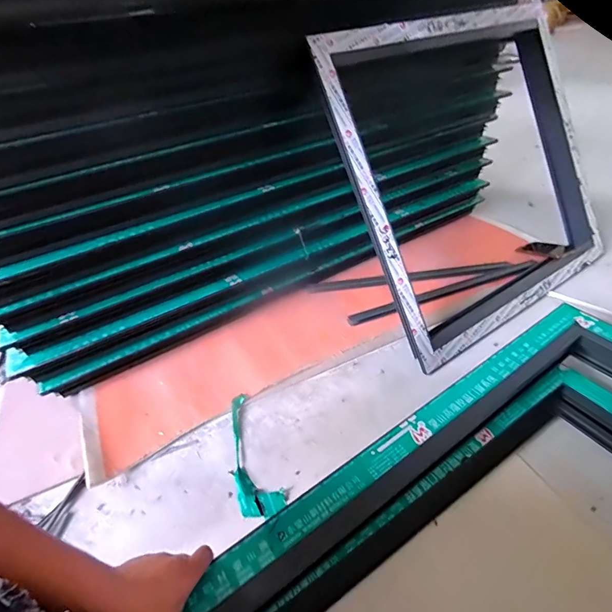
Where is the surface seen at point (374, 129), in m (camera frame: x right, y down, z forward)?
(0.169, -0.435, 0.909)

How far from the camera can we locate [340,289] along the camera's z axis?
1.016 m

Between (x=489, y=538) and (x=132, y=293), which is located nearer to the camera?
(x=489, y=538)

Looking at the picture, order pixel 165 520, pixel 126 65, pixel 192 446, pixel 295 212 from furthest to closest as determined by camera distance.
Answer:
1. pixel 295 212
2. pixel 192 446
3. pixel 165 520
4. pixel 126 65

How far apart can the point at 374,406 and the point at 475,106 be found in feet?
2.937

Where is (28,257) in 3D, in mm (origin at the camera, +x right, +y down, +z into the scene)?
(-498, -87, 665)

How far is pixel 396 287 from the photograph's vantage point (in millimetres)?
768

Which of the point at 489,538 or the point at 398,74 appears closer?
the point at 489,538

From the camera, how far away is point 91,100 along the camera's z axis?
1.864 feet

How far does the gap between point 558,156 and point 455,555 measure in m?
1.052

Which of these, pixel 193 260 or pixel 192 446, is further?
pixel 193 260

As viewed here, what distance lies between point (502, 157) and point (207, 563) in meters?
1.833

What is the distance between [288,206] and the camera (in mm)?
890

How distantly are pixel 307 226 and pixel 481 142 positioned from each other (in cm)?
66.0

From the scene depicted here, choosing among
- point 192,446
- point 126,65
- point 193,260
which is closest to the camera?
point 126,65

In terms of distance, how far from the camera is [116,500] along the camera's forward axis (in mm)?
653

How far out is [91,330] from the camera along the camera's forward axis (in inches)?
30.58

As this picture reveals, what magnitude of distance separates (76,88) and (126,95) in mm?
71

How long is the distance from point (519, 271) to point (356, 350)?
53.1 centimetres

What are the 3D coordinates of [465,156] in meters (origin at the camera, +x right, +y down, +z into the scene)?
(0.495, -0.463, 1.144)

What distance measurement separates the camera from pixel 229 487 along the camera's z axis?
2.135 ft

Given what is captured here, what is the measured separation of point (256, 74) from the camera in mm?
681

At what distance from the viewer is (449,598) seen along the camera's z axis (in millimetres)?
593
